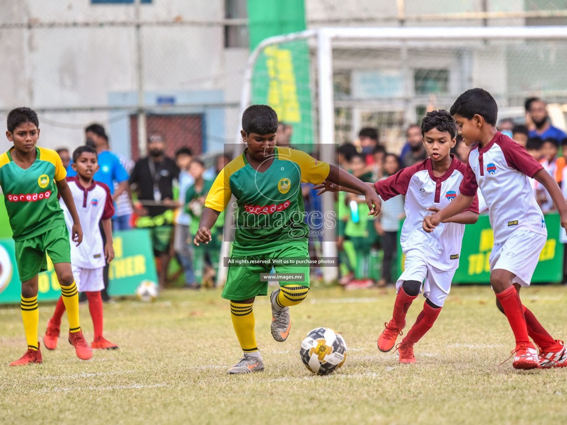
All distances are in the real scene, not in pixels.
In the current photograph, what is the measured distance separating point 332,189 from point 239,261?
1067 millimetres

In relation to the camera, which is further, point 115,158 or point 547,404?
point 115,158

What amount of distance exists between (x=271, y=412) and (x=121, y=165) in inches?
434

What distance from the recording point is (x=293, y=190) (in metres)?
9.77

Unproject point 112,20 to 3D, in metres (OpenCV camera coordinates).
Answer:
(-4.25, -4.79, 35.49)

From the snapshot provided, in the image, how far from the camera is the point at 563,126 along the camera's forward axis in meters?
26.8

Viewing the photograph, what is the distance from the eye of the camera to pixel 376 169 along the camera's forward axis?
72.8 feet

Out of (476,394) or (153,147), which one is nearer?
(476,394)

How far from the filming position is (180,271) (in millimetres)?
24310

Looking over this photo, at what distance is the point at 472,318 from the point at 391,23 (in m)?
19.9

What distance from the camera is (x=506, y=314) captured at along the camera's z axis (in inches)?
359

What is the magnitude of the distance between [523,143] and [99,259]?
30.6 feet

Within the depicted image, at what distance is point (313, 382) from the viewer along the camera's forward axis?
343 inches

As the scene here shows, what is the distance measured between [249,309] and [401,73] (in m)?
21.3

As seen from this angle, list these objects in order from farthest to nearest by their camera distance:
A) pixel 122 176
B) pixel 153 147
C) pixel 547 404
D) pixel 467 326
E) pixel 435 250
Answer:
pixel 153 147
pixel 122 176
pixel 467 326
pixel 435 250
pixel 547 404

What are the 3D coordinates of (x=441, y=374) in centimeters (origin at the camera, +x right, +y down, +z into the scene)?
(98, 101, 889)

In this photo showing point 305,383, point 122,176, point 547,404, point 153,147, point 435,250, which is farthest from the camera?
point 153,147

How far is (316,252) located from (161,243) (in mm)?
2660

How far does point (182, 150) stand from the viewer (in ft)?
82.5

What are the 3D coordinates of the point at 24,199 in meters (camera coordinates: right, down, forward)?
(-2.10, -0.11, 11.54)

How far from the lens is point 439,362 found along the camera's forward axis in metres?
9.88

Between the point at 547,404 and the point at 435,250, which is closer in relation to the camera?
the point at 547,404

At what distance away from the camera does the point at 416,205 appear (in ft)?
35.2
